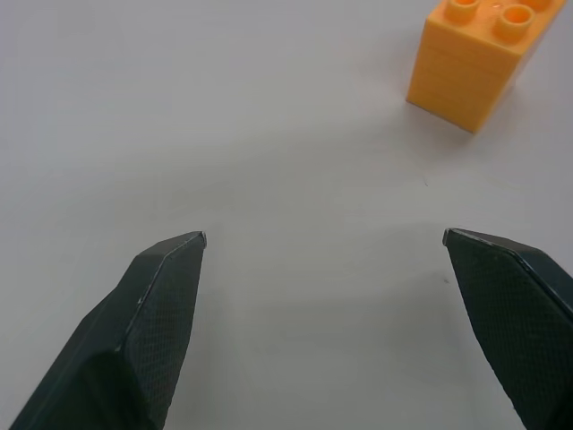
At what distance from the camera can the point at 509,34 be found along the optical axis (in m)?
0.10

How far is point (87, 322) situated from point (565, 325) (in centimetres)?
8.1

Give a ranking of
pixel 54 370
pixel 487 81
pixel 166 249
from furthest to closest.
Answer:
pixel 487 81 > pixel 166 249 > pixel 54 370

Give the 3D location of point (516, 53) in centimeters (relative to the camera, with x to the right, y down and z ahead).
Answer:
(6.4, -4.5, 9.7)

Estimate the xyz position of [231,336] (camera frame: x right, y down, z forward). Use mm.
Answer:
(-15, 33, 96)

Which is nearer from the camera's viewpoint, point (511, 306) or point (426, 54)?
point (511, 306)

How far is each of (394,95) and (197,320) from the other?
0.11m

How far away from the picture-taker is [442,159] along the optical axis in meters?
0.12

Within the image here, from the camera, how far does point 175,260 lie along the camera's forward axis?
0.08 meters

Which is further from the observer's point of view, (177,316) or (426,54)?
(426,54)

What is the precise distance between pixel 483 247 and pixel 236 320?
0.215ft

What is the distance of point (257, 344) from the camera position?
0.312 ft

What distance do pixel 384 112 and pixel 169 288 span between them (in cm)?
10.1

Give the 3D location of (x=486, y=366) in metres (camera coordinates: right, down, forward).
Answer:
(0.049, 0.037, 0.085)

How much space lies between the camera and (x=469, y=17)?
0.10 m

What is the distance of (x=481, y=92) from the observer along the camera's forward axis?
0.11 metres

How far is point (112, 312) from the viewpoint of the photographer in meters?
0.06

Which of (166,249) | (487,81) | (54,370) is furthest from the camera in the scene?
(487,81)

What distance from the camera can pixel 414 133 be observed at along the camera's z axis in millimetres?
127

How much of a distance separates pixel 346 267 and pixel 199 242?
43 mm

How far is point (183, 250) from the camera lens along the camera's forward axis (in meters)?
0.08

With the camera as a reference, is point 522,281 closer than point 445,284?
Yes
